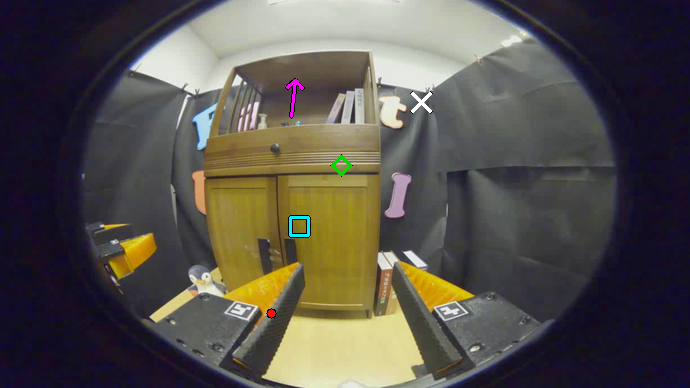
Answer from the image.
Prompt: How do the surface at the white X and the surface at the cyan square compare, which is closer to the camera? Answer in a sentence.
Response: The surface at the cyan square is closer.

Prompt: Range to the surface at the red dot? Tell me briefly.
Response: Roughly 7.4 centimeters from the viewpoint.

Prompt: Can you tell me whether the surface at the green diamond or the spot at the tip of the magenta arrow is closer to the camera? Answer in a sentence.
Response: The surface at the green diamond is nearer the lens.

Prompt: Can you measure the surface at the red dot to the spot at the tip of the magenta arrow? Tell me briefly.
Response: approx 97.5 centimeters

